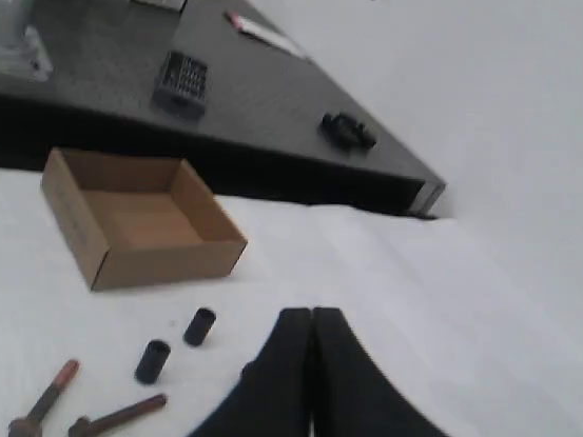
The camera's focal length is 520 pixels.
The spot at 202,392 has a depth from the camera of 16.7 inches.
Measured in 3D, the distance from the spot at 332,7 to the spot at 539,392 is 40.0 inches.
The spot at 322,40 lies at roughly 52.9 inches from the camera.
The camera sees the spot at 332,7 at a depth of 51.6 inches.
